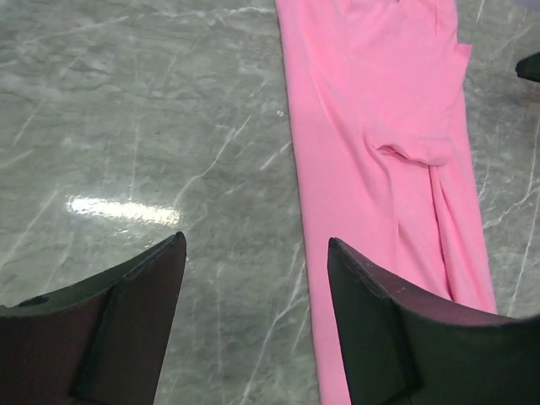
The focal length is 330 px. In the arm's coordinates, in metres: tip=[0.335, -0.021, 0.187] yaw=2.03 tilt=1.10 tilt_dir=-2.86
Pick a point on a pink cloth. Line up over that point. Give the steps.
Pink cloth: pixel (375, 67)
Going straight down, the gripper lands at: (204, 256)
Error right in the image ≈ 0.190 m
Error up in the image ≈ 0.226 m
Image right, in the arm's axes = (cos(yaw), sin(yaw)) = (cos(2.03), sin(2.03)) = (-0.443, 0.896)
Image up, in the arm's axes = (-sin(yaw), cos(yaw)) = (-0.896, -0.443)
Move = error right * image right + error up * image up = 0.190 * (-0.443, 0.896) + 0.226 * (-0.896, -0.443) = (-0.287, 0.070) m
New position = tip + move = (0.335, -0.021) + (-0.287, 0.070) = (0.048, 0.049) m
Length of the move = sqrt((-0.287)^2 + 0.070^2) = 0.295 m
Already lined up (within 0.02 m)? 0.295 >= 0.02, so no
